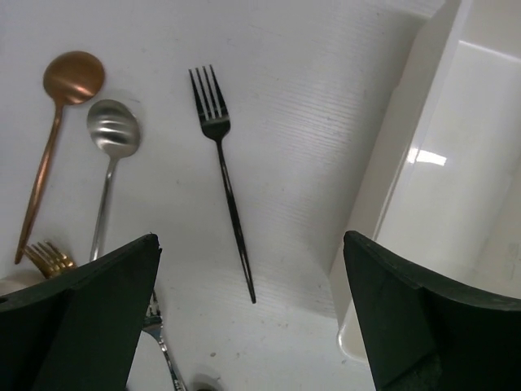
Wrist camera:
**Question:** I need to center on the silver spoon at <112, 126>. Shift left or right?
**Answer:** Left

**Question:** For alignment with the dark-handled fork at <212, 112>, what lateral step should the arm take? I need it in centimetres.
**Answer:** 3.7 cm to the left

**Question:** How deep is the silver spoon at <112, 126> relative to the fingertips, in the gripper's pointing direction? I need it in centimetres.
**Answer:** 13.9 cm

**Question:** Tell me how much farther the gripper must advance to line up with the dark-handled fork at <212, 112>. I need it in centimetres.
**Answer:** 15.7 cm

